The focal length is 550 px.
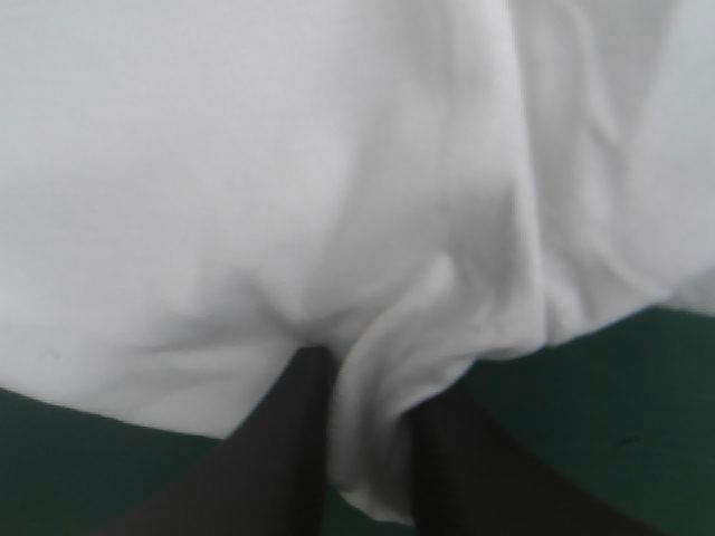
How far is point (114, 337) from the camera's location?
12.3 cm

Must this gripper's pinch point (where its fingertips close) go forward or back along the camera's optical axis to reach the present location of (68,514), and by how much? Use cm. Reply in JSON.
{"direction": "forward", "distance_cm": 3.3}

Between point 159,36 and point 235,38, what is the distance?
15 mm

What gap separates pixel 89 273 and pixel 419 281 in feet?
0.233

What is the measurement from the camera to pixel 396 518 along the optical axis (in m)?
0.124

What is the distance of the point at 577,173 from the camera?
0.097 metres

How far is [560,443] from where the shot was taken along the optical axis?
4.65 inches

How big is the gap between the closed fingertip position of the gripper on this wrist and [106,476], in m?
0.078

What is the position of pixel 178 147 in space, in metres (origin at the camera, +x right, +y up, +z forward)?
(-0.035, 0.019, 0.109)

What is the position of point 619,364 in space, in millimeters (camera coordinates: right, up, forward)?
(52, -24, 109)

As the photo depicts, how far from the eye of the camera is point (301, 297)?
0.371 ft

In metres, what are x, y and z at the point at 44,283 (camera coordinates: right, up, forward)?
(-0.069, -0.009, 0.123)

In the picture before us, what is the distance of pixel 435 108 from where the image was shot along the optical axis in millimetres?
99

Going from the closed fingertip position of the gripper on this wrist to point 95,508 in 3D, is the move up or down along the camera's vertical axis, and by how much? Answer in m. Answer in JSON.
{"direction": "down", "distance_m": 0.041}

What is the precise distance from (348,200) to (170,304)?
0.148 feet

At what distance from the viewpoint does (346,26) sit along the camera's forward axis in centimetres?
9.7

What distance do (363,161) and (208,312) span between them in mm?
46

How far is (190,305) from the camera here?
0.384 feet

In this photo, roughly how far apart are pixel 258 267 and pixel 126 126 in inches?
1.49

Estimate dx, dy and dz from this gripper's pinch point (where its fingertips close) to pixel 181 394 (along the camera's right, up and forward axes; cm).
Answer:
(-4.1, -0.3, 0.5)

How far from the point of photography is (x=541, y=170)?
9.8 centimetres

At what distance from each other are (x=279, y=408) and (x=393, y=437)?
0.031 m
